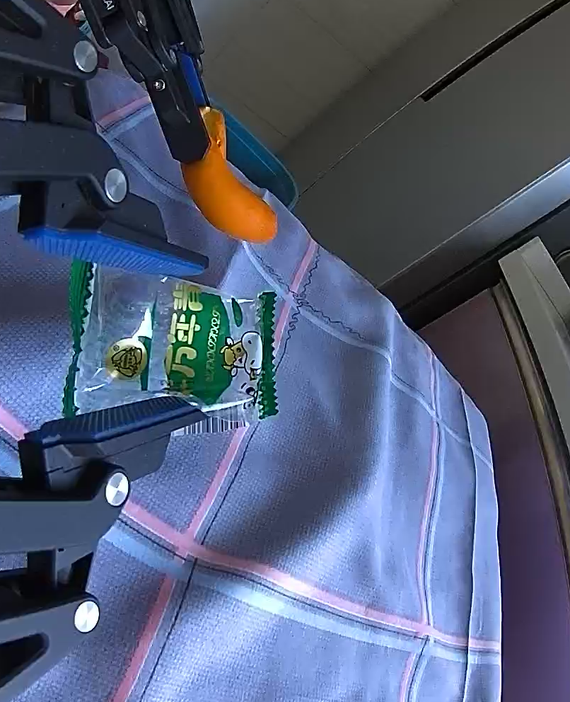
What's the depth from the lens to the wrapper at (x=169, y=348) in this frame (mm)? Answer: 120
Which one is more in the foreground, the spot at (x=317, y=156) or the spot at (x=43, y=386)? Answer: spot at (x=43, y=386)
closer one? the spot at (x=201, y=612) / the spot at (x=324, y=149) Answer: spot at (x=201, y=612)
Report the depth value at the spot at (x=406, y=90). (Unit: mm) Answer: 984
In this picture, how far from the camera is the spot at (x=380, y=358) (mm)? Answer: 285
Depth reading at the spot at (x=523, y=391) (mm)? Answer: 553
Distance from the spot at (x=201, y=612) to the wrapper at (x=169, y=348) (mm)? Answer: 98
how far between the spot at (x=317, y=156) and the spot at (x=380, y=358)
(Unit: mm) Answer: 1105
